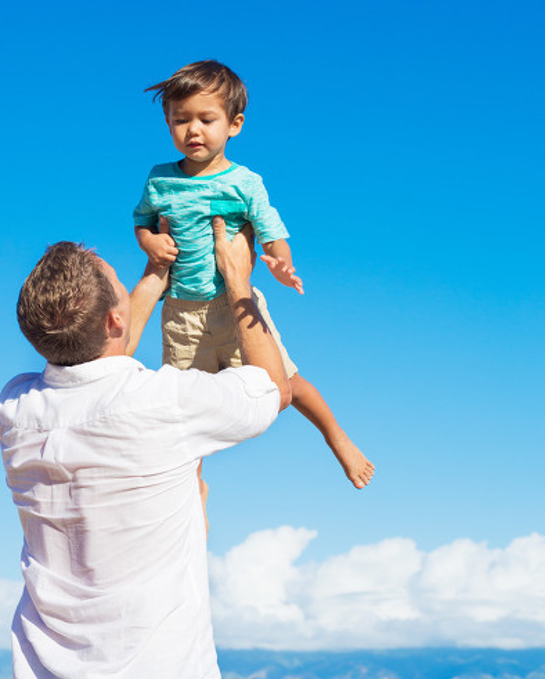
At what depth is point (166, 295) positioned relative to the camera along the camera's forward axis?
4840mm

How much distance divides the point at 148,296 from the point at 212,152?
710mm

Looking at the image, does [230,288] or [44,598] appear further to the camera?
[230,288]

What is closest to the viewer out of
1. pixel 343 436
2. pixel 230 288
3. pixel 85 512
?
pixel 85 512

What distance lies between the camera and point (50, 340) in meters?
2.90

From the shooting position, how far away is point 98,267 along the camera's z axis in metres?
3.00

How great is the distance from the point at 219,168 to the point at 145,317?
2.49ft

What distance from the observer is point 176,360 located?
4.87 m

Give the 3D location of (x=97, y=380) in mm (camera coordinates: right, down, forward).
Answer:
(-499, 118, 2893)

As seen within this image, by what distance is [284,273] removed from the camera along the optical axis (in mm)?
4167

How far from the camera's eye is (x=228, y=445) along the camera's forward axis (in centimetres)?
300

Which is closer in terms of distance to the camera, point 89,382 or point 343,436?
point 89,382

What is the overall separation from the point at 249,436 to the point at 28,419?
65 centimetres

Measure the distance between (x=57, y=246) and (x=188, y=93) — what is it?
1.67 meters

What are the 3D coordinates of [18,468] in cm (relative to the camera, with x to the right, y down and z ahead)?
(-73, 37, 291)

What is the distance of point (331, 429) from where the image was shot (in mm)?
5308

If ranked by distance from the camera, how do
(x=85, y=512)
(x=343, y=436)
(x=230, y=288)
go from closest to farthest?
(x=85, y=512), (x=230, y=288), (x=343, y=436)

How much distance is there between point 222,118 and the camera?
4556mm

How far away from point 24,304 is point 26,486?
521 mm

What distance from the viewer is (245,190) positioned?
454cm

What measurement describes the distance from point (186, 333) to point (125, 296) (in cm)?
173

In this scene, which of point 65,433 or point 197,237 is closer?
point 65,433

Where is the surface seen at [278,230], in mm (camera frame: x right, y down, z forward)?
(28, -493, 4599)
